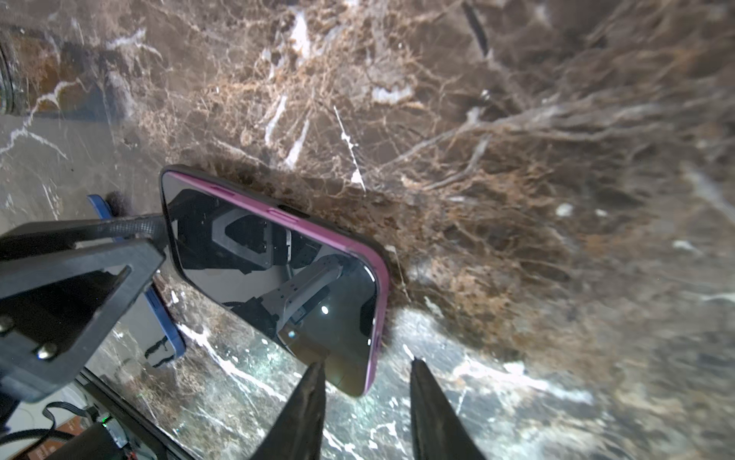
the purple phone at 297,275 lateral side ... Left.
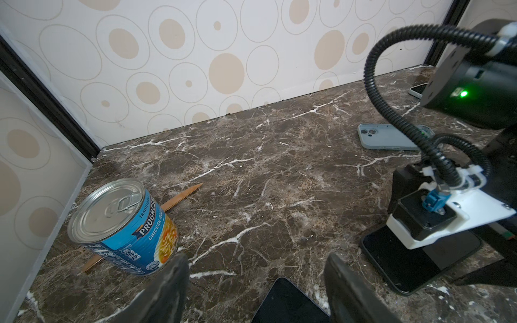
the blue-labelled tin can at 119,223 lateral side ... Left.
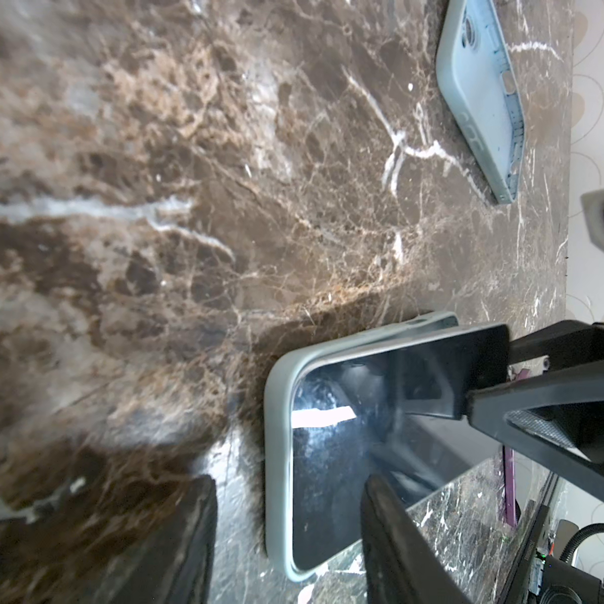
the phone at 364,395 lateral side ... Right.
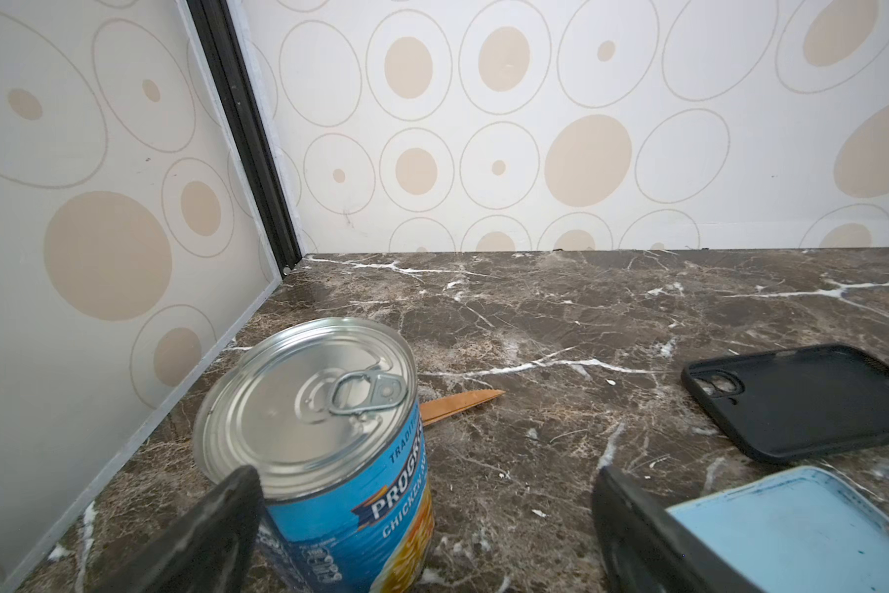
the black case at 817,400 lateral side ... Right.
